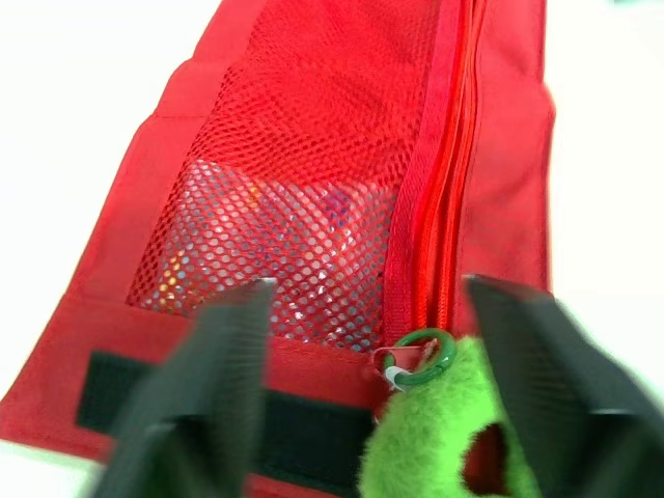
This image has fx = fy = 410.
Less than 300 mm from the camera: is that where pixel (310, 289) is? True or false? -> True
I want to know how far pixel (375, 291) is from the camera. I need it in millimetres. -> Pixel (375, 291) sits about 157 mm away.
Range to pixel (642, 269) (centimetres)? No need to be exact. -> 16 cm from the camera.
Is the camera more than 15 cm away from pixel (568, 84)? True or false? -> True
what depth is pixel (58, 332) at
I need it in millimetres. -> The camera is 155 mm from pixel (58, 332).
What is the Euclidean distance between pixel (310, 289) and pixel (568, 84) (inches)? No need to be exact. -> They're about 7 in apart.
